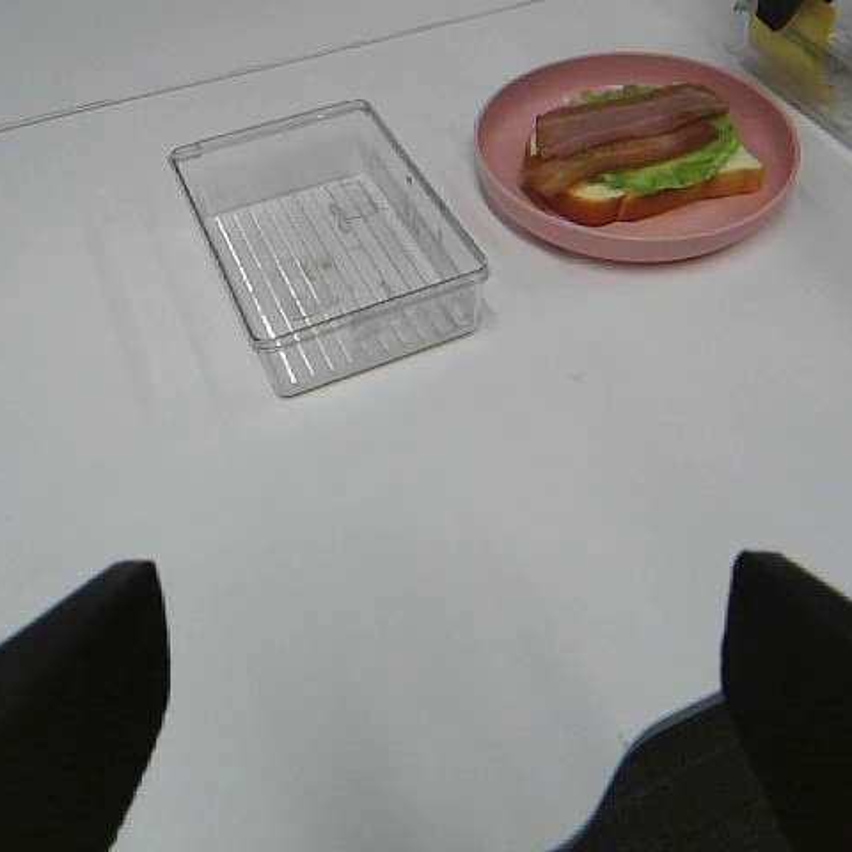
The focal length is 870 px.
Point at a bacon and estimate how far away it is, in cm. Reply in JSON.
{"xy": [574, 128], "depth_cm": 55.0}
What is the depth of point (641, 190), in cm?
54.4
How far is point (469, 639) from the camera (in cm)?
38.2
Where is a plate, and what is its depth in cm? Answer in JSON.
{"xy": [707, 226], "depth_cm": 54.9}
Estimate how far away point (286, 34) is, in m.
0.74
